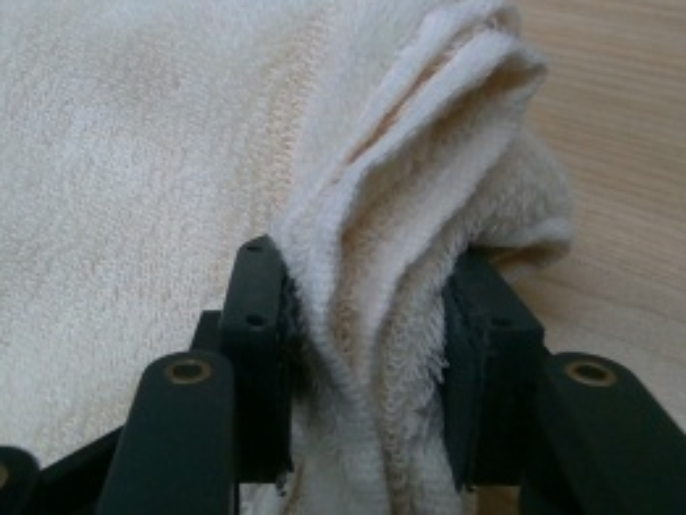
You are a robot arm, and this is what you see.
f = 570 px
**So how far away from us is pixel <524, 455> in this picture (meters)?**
The depth is 0.077 m.

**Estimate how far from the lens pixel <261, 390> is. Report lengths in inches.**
The depth is 2.8 in.

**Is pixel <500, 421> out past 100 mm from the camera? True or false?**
False

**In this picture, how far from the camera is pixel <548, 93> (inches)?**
Around 6.1 in.

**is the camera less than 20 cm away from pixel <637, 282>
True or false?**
True

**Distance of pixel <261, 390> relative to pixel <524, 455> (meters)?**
My estimate is 0.036 m.

